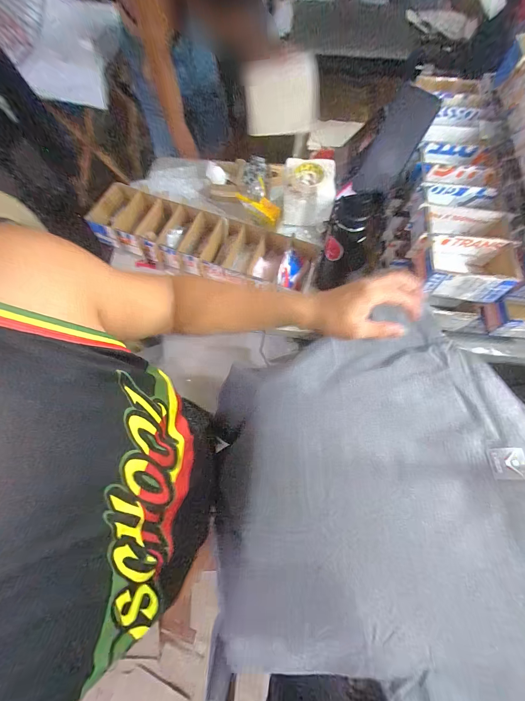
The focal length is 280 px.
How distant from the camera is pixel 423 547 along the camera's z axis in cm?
38.7

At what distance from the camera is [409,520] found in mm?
403

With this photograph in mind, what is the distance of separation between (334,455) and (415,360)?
0.24 meters

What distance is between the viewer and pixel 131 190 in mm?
795

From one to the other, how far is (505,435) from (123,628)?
52.1 cm

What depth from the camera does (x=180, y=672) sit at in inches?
41.93

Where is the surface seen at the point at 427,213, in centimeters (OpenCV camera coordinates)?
(34.9, -28.8, 59.6)

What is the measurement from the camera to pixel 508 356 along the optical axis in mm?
709

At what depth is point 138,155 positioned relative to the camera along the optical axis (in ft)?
6.29

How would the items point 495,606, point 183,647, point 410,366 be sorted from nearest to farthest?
point 495,606, point 410,366, point 183,647

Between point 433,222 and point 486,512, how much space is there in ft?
1.79

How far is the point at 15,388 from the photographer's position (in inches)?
6.93

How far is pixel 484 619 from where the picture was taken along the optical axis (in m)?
0.35

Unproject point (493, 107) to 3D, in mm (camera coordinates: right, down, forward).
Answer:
(587, -616, 717)

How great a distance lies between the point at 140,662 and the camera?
1078mm

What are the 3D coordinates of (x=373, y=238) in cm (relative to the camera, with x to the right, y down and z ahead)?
(31.1, -31.3, 78.9)

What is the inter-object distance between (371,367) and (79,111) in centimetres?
210.0

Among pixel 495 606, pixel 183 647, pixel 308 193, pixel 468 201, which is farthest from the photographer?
pixel 183 647

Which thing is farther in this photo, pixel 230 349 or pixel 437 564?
pixel 230 349

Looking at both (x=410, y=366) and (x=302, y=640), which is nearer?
(x=302, y=640)

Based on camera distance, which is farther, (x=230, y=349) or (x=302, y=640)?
(x=230, y=349)

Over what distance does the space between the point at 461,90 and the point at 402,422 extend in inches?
34.69

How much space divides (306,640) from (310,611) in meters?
0.04
